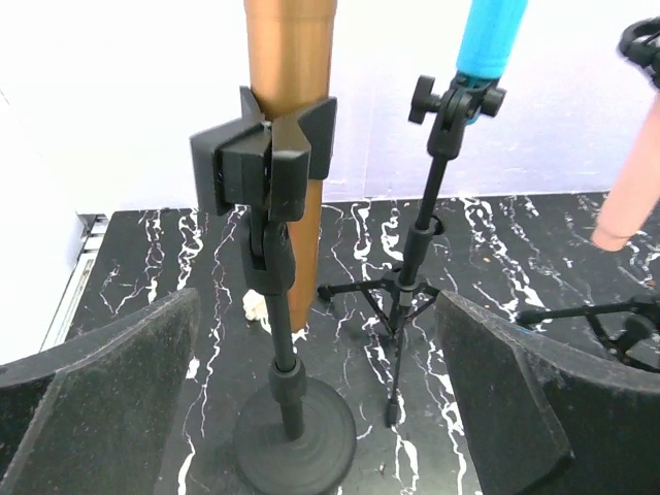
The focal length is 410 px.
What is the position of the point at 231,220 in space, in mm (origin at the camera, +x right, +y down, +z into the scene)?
(-124, -42, 553)

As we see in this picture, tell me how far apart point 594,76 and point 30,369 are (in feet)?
1.951

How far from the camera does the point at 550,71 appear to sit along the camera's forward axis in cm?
46.5

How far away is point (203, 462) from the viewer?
13.77 inches

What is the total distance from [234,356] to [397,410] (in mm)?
171

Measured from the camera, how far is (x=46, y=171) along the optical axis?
495 millimetres

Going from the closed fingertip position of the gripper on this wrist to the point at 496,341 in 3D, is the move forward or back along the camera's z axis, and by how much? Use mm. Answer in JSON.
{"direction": "back", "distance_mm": 48}

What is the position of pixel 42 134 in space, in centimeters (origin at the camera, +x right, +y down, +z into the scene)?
(-32.6, -13.6, 46.5)

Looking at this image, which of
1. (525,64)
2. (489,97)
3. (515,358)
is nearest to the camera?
(515,358)

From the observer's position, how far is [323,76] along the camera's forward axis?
16.4 cm

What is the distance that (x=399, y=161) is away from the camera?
54.2cm

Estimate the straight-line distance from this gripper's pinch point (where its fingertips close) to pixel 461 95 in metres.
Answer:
0.164

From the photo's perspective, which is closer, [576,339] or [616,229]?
[616,229]

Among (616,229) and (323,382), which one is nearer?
(616,229)

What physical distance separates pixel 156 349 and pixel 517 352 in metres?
0.093

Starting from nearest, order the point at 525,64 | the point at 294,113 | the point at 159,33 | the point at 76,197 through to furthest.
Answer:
the point at 294,113 → the point at 159,33 → the point at 525,64 → the point at 76,197

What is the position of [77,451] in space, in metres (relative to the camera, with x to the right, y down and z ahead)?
(-0.047, 0.038, 0.077)

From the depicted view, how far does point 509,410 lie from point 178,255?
0.473 m

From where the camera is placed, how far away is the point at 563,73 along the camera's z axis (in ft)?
1.531

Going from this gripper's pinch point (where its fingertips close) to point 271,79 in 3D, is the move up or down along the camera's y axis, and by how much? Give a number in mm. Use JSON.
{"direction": "up", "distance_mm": 86}

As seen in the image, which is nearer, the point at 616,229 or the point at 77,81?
the point at 616,229

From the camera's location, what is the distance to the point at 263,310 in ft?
1.468

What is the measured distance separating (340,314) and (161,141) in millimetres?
299

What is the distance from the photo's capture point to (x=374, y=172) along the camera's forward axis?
0.553 m

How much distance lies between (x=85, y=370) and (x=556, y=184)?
2.155ft

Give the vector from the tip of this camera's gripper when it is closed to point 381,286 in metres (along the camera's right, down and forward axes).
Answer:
(0.058, 0.016, 0.239)

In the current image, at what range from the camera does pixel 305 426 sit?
14.58 inches
